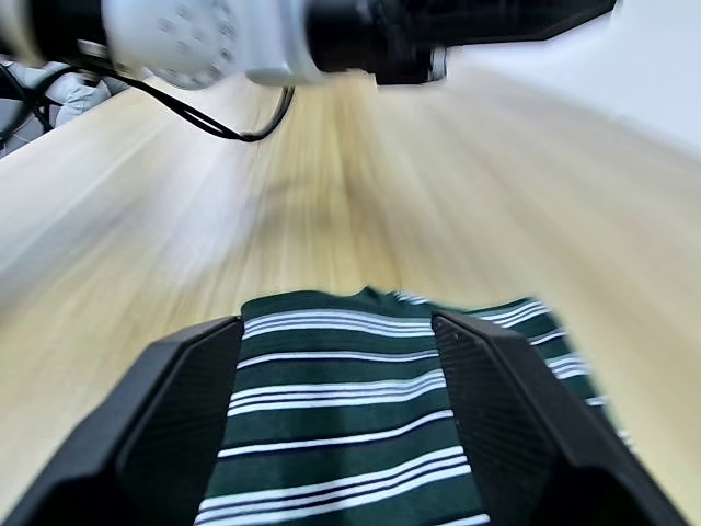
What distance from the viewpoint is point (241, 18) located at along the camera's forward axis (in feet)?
0.586

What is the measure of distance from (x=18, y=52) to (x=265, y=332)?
209 millimetres

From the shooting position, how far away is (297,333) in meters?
0.179

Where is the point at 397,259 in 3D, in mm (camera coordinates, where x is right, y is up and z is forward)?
(35, 17, 246)

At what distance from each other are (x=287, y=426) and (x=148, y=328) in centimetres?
9.8

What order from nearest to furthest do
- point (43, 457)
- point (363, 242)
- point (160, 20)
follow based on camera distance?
1. point (43, 457)
2. point (160, 20)
3. point (363, 242)

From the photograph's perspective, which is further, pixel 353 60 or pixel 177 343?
pixel 353 60

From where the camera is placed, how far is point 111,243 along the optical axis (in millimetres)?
229

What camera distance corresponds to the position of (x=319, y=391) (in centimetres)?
15.6

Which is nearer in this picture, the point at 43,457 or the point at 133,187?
the point at 43,457

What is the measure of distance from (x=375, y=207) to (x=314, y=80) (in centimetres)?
11.6

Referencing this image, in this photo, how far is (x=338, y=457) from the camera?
137 millimetres

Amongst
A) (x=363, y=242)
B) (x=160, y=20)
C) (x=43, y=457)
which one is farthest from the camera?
(x=363, y=242)

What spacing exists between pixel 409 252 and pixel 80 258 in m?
0.223

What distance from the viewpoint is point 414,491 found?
13.2cm

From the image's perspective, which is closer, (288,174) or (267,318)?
(267,318)

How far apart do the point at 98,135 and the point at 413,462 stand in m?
0.436

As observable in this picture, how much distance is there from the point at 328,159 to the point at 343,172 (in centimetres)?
3.3

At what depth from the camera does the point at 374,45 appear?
18.6 cm

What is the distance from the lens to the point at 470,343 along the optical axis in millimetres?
78

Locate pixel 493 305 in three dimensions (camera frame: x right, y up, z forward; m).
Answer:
(0.095, -0.015, 0.218)

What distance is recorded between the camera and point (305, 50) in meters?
0.190

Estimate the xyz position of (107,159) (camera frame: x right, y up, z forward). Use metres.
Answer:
(-0.231, 0.118, 0.318)
